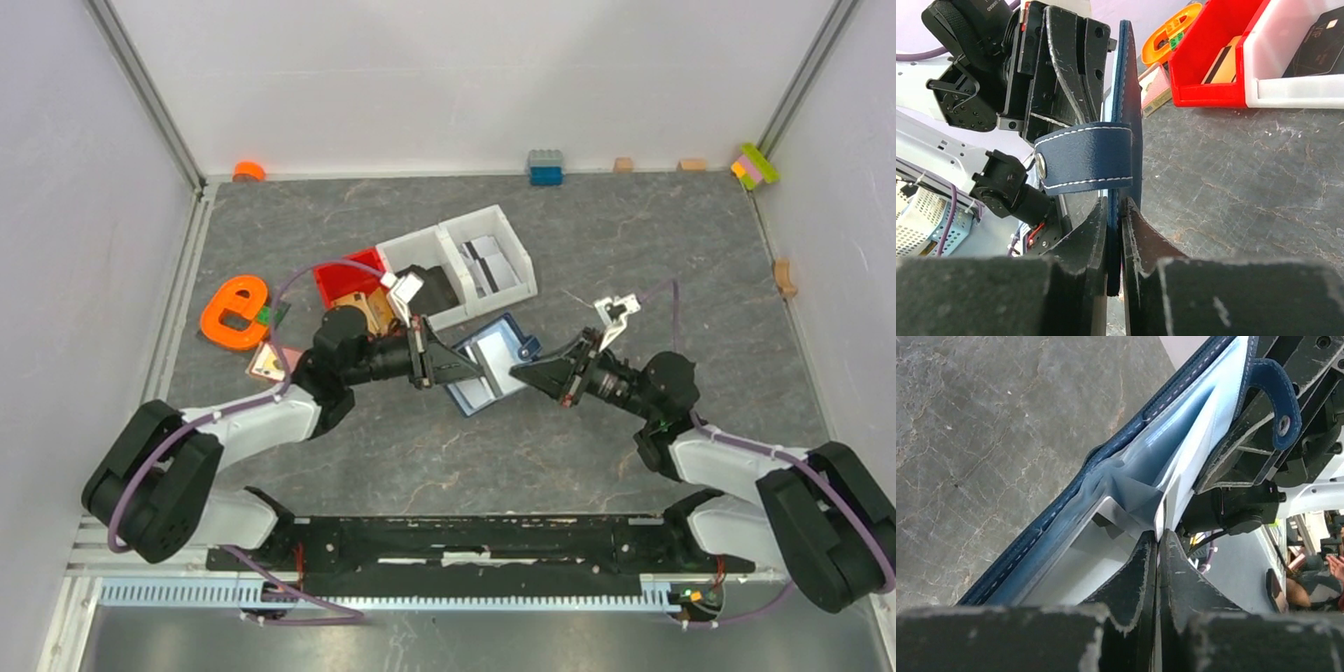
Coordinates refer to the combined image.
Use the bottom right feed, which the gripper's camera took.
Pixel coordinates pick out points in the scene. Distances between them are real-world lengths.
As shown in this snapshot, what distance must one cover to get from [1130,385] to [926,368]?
292 mm

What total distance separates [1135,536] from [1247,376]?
78 millimetres

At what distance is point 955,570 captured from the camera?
0.851 feet

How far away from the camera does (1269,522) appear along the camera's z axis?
18.05 inches

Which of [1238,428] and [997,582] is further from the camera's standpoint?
[1238,428]

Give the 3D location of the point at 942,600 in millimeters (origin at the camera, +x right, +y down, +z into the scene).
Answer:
(-111, 60, 248)

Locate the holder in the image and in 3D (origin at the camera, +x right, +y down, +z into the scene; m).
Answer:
(1196,432), at (0.028, -0.026, 0.131)

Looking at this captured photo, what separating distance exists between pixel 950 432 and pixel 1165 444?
0.209 metres

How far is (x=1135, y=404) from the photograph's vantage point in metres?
0.508

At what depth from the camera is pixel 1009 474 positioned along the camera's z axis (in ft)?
1.021

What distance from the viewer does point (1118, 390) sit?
482 millimetres

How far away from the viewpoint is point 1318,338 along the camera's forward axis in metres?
0.192

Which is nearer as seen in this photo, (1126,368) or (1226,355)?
(1226,355)

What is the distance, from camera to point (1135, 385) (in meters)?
0.525

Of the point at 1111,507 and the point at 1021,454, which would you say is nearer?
the point at 1111,507

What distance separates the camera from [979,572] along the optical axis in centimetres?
27.2

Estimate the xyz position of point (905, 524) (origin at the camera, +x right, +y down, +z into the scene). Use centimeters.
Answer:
(-12.9, 1.2, 24.1)
